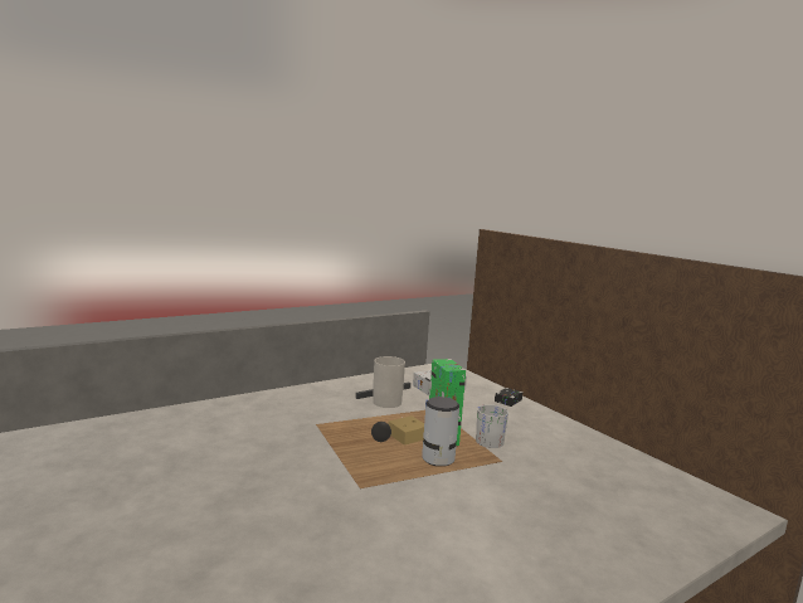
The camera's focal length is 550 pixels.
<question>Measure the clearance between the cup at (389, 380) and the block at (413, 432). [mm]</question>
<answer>About 115 mm</answer>
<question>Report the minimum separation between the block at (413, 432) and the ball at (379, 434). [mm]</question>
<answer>About 12 mm</answer>
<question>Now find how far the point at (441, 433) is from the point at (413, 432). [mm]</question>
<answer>About 119 mm</answer>
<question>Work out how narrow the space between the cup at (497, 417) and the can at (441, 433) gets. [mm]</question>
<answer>About 84 mm</answer>
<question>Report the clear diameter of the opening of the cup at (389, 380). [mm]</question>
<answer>About 71 mm</answer>
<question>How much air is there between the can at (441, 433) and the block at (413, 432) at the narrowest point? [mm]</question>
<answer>About 50 mm</answer>
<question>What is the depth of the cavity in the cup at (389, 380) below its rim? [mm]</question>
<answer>About 100 mm</answer>
